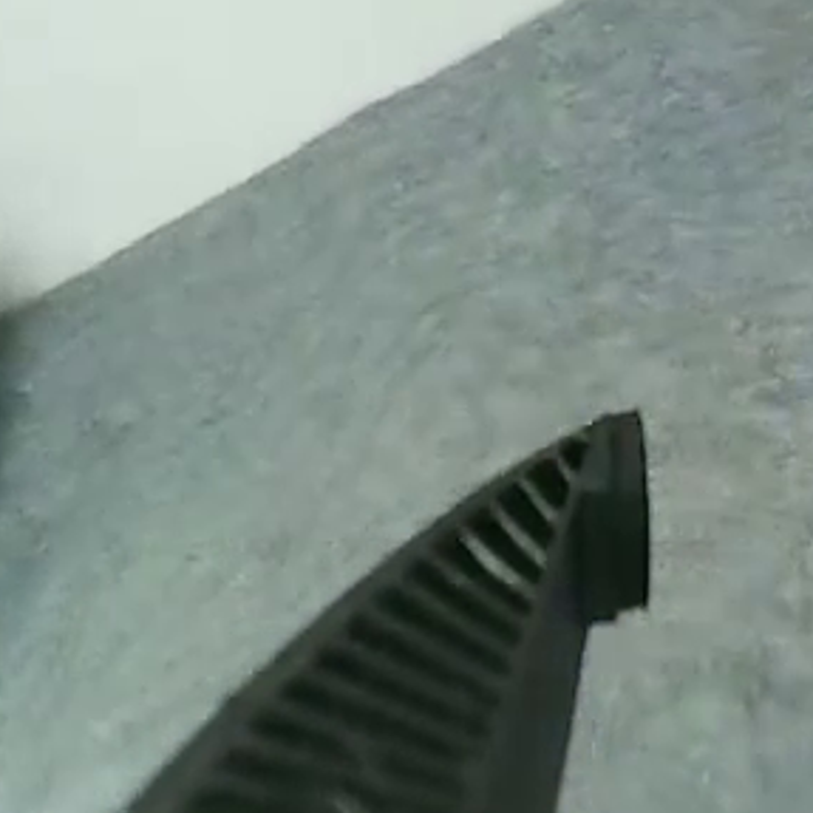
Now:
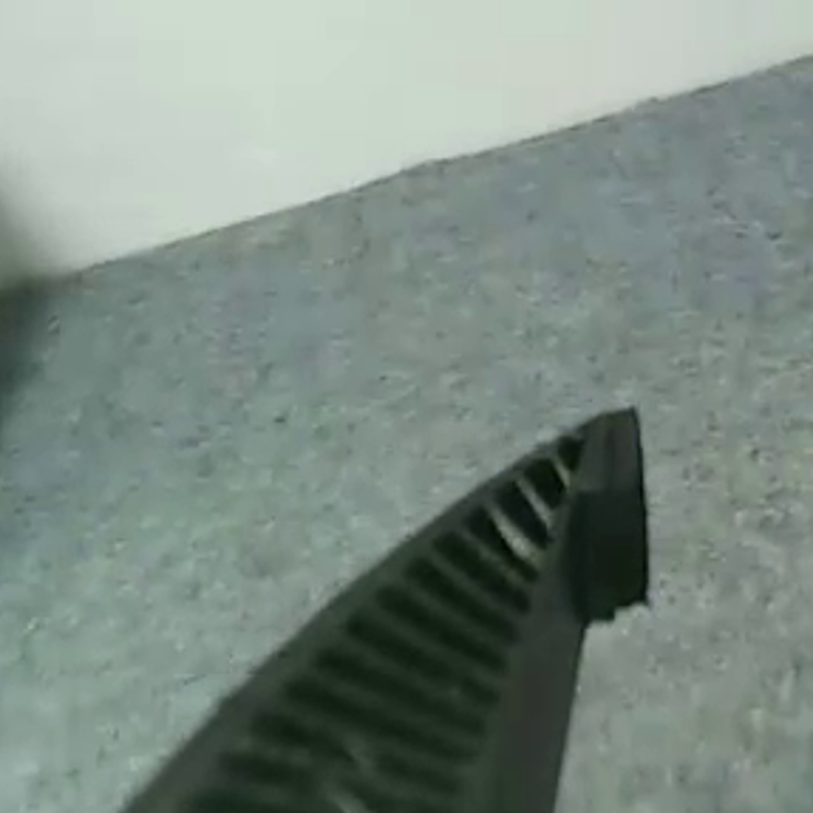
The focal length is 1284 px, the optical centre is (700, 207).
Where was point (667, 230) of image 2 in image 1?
[617, 121]
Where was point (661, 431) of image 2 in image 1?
[646, 326]
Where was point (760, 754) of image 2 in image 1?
[806, 627]
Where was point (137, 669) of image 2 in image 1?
[177, 675]
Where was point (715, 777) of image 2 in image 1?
[764, 659]
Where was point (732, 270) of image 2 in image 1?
[691, 147]
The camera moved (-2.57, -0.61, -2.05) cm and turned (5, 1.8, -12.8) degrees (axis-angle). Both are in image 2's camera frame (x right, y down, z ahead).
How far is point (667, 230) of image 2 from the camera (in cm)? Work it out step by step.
In image 1: (617, 121)
Lens distortion: small
Corrected for the turn = (617, 121) rotated by (-5, -1.8, 12.8) degrees = (586, 211)
Parallax in x = 586 - 667 = -81 px
Pixels from centre = 586 - 700 = -114 px
Depth = (focal length * move right - pixels from centre * move ahead) / parallax = (1284 * (-2.57) - (-114) * (-2.05)) / (-81) = (-3299.88 - 233.7) / (-81) = -3533.58 / (-81) = 43.6 cm
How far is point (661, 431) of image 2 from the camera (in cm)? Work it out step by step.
In image 1: (646, 326)
Lens distortion: small
Corrected for the turn = (646, 326) rotated by (-5, -1.8, 12.8) degrees = (567, 420)
Parallax in x = 567 - 661 = -94 px
Pixels from centre = 567 - 700 = -133 px
Depth = (focal length * move right - pixels from centre * move ahead) / parallax = (1284 * (-2.57) - (-133) * (-2.05)) / (-94) = (-3299.88 - 272.65) / (-94) = -3572.53 / (-94) = 38.0 cm
